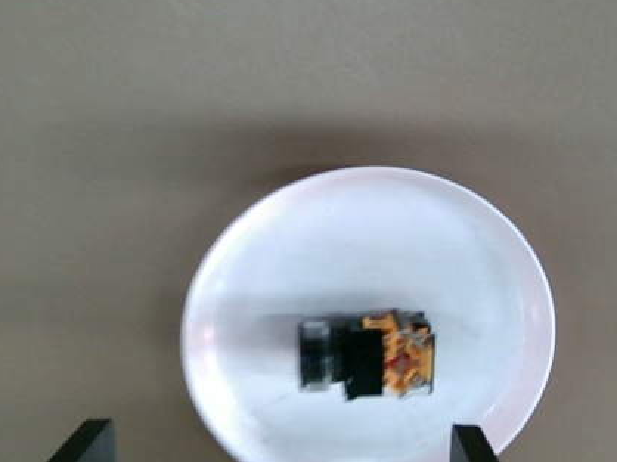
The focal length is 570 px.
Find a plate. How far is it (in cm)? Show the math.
Location: (366, 244)
Edges: (180, 336), (554, 336)
Size in pixels = 554 - 180 = 374 px
Real size ≈ 18.4 cm
Depth = focal length · real size / size in pixels = 570 · 18.4 / 374 = 28.0 cm
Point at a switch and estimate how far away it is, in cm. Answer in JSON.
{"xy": [369, 354], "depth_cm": 27.4}
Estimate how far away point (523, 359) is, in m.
0.29
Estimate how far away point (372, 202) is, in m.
0.28
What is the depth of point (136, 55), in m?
0.26
